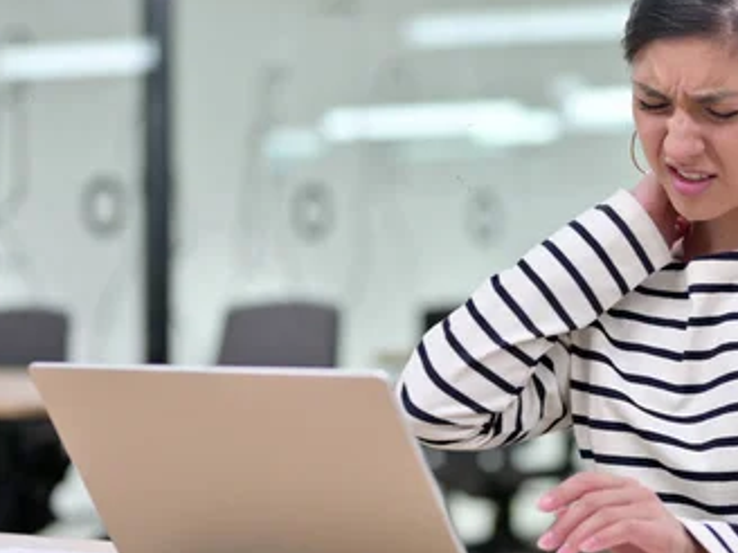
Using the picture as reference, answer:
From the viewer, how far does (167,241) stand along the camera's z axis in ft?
23.5

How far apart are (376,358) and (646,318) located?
491 centimetres

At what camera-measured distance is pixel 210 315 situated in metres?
7.14

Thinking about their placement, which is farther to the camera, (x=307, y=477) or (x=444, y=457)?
(x=444, y=457)

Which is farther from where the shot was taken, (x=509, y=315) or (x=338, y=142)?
(x=338, y=142)

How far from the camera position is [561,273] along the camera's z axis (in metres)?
1.97

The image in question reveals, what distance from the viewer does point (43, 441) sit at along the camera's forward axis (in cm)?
535

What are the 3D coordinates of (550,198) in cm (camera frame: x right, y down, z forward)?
(57, -24, 642)

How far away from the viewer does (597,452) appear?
1.95 metres

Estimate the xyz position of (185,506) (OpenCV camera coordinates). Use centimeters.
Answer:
(-13, 17, 152)

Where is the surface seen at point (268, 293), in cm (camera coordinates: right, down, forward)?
(-34, 6, 702)

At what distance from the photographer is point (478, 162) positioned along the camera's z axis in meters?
6.59

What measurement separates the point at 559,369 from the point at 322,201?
4.92 metres

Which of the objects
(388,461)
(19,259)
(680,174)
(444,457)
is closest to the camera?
(388,461)

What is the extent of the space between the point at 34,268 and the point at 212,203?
653 mm

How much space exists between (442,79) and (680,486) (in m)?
4.89

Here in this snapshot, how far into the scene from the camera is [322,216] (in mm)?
6940

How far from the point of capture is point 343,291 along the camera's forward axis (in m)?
6.95

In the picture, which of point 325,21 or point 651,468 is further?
point 325,21

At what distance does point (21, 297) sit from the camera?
6866 millimetres

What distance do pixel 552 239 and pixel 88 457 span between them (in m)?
0.62

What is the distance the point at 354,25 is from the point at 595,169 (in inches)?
43.2

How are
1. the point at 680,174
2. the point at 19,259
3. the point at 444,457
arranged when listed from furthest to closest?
the point at 19,259 > the point at 444,457 > the point at 680,174
